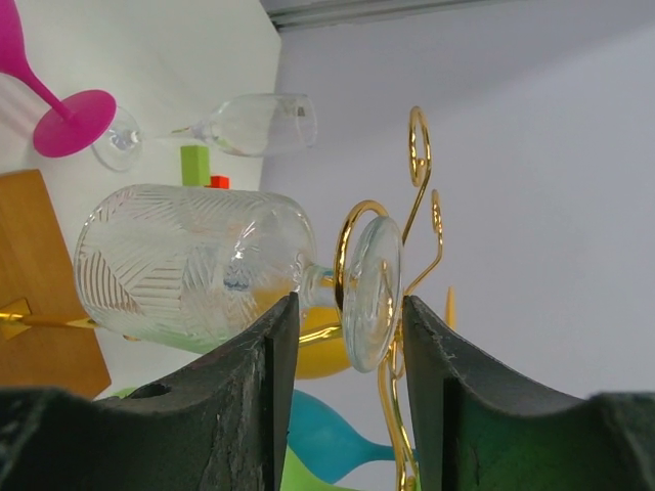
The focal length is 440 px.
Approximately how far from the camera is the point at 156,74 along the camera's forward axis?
0.537m

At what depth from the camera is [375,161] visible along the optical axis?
0.740m

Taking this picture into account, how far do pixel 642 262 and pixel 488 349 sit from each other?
243 mm

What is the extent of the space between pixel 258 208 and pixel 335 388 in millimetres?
544

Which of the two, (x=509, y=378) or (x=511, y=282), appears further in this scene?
(x=511, y=282)

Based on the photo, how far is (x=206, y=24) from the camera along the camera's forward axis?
62.9 cm

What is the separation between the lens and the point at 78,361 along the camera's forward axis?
0.412 meters

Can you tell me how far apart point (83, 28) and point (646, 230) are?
2.360 ft

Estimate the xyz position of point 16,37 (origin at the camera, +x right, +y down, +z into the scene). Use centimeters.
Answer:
(-21.6, -14.6, 32.6)

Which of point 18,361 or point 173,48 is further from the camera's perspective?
point 173,48

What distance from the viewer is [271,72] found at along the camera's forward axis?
0.818m

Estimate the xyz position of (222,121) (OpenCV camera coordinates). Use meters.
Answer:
(-0.094, -0.112, 0.409)

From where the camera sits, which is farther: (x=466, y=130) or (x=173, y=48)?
(x=466, y=130)

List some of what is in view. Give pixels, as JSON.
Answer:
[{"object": "wine glass", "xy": [183, 266]}]

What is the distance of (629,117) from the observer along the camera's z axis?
628mm

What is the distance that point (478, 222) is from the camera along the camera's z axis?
658 mm

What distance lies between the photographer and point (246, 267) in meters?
0.150

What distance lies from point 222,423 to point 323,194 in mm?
693
